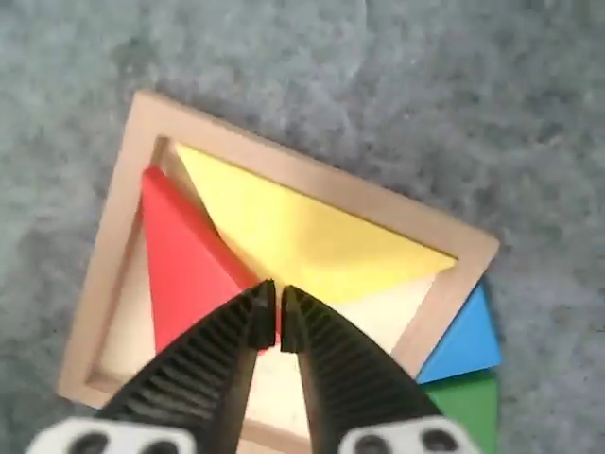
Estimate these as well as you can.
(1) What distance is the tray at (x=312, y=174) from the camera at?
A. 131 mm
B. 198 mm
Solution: A
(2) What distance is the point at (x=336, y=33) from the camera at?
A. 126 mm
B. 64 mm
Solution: A
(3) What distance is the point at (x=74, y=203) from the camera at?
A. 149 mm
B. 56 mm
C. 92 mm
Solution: A
